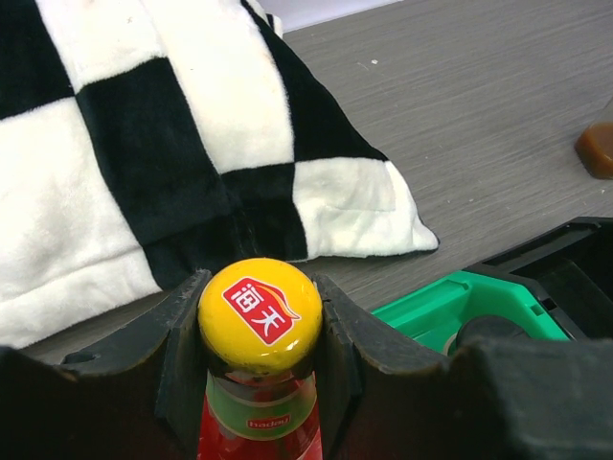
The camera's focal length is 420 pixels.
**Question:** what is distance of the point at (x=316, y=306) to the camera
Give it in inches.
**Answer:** Roughly 4.3 inches from the viewpoint.

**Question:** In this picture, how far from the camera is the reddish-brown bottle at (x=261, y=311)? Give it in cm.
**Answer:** Somewhere near 10.3 centimeters.

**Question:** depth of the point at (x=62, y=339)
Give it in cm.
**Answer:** Maybe 31.9 centimeters.

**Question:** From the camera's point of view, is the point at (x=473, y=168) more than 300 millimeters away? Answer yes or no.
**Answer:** yes

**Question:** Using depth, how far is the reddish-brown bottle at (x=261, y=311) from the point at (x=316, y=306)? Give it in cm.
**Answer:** Roughly 1.5 centimeters in a straight line.

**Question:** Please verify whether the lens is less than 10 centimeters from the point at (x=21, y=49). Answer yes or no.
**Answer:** no

